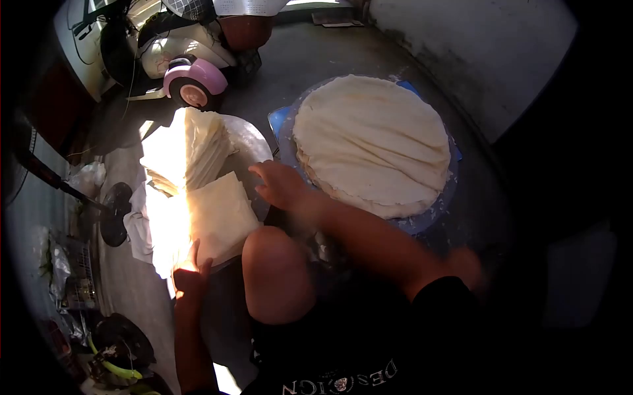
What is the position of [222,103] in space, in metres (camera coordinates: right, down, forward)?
(-0.593, -0.533, 1.120)

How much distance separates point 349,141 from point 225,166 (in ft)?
1.273

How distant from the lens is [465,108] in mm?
1153

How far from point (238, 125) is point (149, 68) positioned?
34.99 inches

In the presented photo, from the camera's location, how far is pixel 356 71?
1.296 metres

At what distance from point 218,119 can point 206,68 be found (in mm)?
535

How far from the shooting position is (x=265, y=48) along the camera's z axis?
1424mm

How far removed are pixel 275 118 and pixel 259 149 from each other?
118 millimetres

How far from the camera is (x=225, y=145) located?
22.67 inches

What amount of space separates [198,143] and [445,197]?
29.50 inches

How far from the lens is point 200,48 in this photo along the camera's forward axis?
759 millimetres

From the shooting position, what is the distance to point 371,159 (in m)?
0.543

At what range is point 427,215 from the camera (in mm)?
531

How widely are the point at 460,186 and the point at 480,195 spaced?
16.8cm

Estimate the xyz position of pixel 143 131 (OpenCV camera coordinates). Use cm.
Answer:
(-124.1, -40.0, 103.0)

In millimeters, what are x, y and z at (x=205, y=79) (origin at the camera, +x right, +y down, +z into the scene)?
(-528, -518, 774)

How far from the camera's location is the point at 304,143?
55.2cm

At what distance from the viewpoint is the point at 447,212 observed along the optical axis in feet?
2.893
